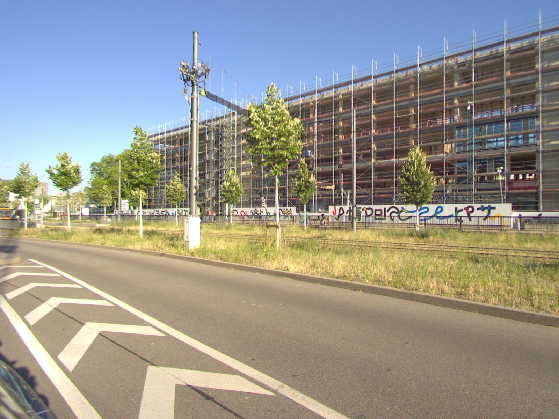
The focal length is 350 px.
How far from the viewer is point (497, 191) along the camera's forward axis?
121ft

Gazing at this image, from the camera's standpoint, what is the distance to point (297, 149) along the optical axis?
41.0 feet

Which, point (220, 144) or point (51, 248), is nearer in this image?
point (51, 248)

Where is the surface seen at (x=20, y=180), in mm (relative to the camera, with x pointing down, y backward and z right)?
(-2467, -31469, -22819)

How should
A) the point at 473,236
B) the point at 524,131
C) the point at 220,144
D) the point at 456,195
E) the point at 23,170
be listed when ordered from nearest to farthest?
the point at 473,236
the point at 23,170
the point at 524,131
the point at 456,195
the point at 220,144

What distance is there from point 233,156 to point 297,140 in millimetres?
56232

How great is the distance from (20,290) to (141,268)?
117 inches

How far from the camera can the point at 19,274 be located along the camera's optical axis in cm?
918

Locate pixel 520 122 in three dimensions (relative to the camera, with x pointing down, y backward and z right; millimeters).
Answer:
(-8793, -35574, 25164)

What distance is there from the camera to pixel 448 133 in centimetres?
4348

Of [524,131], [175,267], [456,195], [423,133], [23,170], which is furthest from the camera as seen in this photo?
[423,133]

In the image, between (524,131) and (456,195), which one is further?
(456,195)

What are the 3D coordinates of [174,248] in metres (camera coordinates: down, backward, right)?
(1.41, -13.25, -3.95)

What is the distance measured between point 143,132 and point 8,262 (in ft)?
33.9

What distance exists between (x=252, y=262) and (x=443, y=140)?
149 feet

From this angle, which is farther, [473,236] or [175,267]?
[473,236]

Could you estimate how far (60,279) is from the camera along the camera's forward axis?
824 centimetres

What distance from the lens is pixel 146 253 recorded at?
1302 cm

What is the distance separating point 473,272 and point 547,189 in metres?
36.5

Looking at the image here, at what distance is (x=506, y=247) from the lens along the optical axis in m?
16.9

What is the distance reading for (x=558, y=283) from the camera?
6.71 meters

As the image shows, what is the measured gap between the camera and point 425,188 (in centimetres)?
2348

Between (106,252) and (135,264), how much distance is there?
468 centimetres
